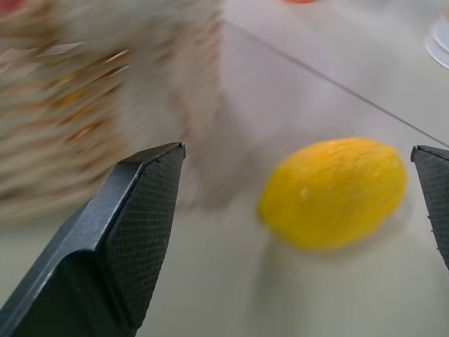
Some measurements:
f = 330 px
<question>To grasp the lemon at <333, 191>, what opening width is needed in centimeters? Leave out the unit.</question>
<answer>4.9</answer>
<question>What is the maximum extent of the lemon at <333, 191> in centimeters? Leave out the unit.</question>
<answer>7.1</answer>
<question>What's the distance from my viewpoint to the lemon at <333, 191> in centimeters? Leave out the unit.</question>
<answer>14.2</answer>
